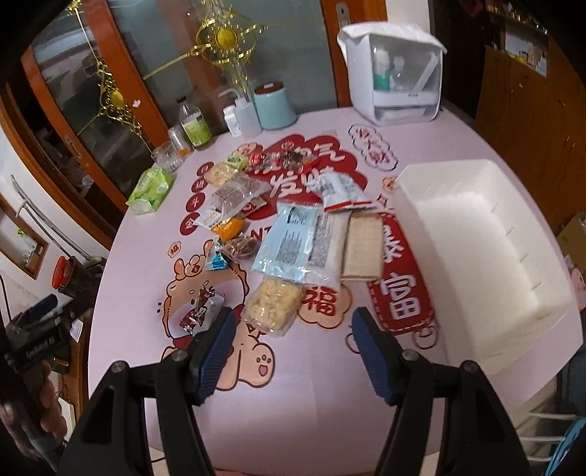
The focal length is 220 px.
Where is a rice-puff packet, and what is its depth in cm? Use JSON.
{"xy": [273, 305], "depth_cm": 29.9}
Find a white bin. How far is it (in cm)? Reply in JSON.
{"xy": [472, 256], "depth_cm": 29.0}
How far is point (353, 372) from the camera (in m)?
0.255
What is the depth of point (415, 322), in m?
0.269
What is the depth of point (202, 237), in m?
0.428
